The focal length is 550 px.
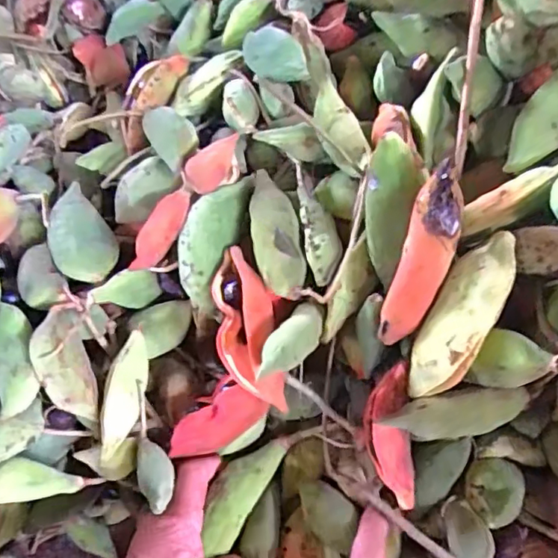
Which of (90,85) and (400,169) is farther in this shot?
(90,85)

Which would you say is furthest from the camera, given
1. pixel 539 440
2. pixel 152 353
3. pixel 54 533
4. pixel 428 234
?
pixel 54 533

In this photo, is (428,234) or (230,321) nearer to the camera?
(428,234)

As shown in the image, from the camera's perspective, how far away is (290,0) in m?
0.477

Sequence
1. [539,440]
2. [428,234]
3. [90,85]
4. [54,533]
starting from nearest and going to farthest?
[428,234] → [539,440] → [54,533] → [90,85]

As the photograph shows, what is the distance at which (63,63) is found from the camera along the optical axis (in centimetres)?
60.1

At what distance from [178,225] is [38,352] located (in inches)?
5.08

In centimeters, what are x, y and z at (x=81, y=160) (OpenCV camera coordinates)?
(-16.5, -9.6, 47.2)

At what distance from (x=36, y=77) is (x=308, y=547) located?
1.614ft

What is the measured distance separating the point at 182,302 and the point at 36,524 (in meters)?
0.218

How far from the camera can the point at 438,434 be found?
33.5 centimetres

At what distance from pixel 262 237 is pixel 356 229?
6.4cm

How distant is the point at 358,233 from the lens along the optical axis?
352 mm

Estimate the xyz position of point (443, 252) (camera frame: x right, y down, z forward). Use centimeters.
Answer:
(9.1, -1.3, 30.9)

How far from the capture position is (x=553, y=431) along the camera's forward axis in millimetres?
363

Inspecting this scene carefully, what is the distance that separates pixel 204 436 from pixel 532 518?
23.2cm

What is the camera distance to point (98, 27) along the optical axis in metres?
0.594

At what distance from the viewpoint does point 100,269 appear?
43.4cm

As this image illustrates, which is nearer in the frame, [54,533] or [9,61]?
[54,533]

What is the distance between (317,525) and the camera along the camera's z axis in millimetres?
368

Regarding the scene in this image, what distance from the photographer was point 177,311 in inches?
16.64

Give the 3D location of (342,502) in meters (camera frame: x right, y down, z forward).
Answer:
(0.044, 0.154, 0.368)

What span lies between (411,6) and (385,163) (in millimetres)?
158
